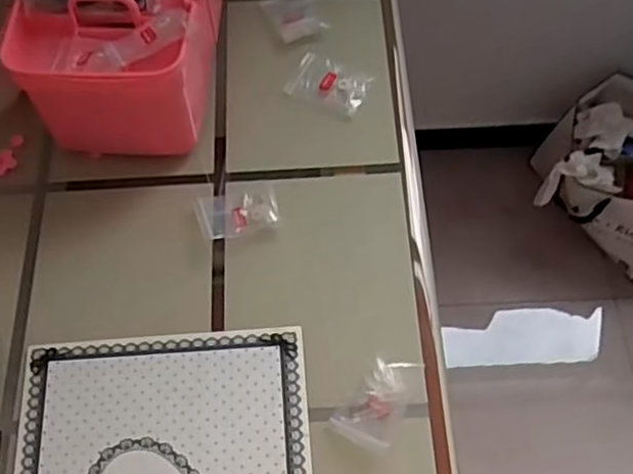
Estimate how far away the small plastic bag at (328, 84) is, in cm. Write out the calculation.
Edges: (295, 71), (365, 99)
Physical span ≈ 9.5 cm
Span in the image = sqrt((365 - 295)^2 + (99 - 71)^2) = 75 px
Focal length ≈ 660 px
Distance from the camera = focal length * physical span / span in the image = 660 * 9.5 / 75 = 83.6 cm
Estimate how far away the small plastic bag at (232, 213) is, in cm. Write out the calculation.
Edges: (198, 221), (278, 207)
Physical span ≈ 9.3 cm
Span in the image = sqrt((278 - 198)^2 + (221 - 207)^2) = 81 px
Distance from the camera = focal length * physical span / span in the image = 660 * 9.3 / 81 = 75.8 cm
